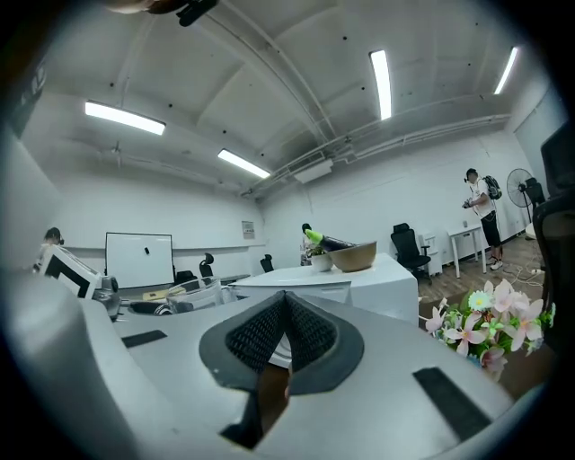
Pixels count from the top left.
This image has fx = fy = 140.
| more remote of point 322,132 and point 330,157 | Point 330,157. |
| point 199,252 z-depth | 9.1 feet. |
| nearer the camera, point 367,195 or point 247,190 | Point 367,195. |
